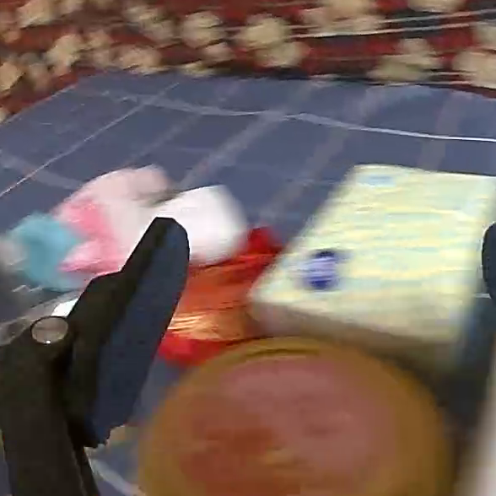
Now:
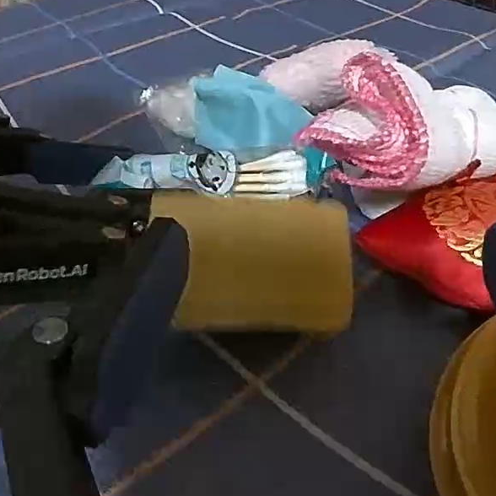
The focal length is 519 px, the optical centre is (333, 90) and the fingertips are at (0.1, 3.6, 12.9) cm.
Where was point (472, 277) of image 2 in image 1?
[184, 350]
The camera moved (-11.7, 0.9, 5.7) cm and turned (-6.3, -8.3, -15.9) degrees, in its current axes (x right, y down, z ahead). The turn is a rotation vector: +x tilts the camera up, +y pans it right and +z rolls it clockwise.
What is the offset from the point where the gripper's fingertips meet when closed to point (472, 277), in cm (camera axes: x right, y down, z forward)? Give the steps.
In image 1: (184, 350)
Lens distortion: too large to triangulate
Depth by eye ≈ 18.2 cm
Right of the camera ≈ 5.2 cm
Down from the camera ≈ 7.1 cm
Offset = (right, down, depth) − fingertips = (5.2, 7.1, 18.2) − (0.1, 3.6, 12.9) = (5.1, 3.5, 5.3) cm
Would the fingertips close on that exact spot? no
